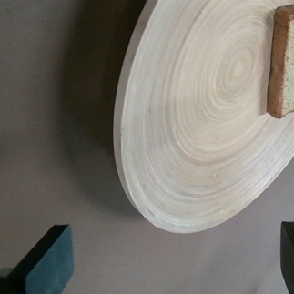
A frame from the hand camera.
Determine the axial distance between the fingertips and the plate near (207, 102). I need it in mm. 150 mm
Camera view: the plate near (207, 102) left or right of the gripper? right
